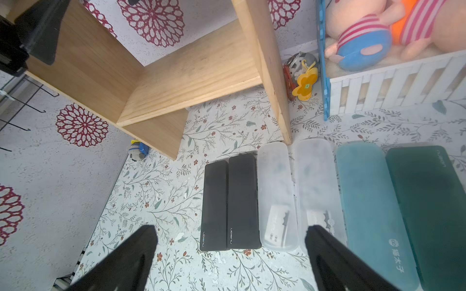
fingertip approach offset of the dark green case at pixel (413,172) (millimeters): 157
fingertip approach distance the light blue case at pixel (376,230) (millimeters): 116
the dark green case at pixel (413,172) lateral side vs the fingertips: right
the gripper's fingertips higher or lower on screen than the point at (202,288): higher
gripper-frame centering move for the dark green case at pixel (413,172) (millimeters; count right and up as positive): (296, -71)
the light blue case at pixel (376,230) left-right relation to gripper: right
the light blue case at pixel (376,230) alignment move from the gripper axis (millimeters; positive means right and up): (235, -150)
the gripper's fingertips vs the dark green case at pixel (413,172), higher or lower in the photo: lower
